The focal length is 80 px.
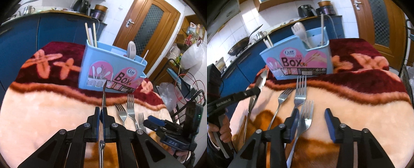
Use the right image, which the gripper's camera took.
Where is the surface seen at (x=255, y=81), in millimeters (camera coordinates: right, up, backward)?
(-264, 18, -326)

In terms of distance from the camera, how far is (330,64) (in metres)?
0.183

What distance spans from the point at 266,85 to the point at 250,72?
558 mm

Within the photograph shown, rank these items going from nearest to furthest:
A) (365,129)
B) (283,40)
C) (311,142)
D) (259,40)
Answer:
(365,129)
(311,142)
(283,40)
(259,40)

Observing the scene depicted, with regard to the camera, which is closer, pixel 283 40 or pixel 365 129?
pixel 365 129

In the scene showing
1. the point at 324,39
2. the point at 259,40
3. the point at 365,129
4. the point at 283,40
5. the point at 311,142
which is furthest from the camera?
the point at 259,40

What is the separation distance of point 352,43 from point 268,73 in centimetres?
40.2

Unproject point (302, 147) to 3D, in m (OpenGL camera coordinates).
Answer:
(-0.012, -0.092, -0.090)

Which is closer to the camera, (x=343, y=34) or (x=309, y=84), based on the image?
(x=309, y=84)

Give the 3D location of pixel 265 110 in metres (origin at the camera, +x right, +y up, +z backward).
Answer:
(-0.111, -0.064, -0.167)

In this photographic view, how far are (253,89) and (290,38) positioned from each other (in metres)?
0.138

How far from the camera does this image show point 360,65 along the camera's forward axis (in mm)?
192

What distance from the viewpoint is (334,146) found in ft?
0.261

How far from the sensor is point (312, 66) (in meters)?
0.184

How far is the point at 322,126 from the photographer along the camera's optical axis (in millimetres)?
107

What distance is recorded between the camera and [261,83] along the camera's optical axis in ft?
0.558

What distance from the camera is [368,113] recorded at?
0.306 ft

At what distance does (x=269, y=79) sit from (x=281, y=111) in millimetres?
209

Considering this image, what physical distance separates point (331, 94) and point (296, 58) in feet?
0.361

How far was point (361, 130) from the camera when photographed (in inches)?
3.21

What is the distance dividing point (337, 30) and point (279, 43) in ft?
4.361

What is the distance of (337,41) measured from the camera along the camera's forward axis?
0.345m

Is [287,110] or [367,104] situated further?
[287,110]
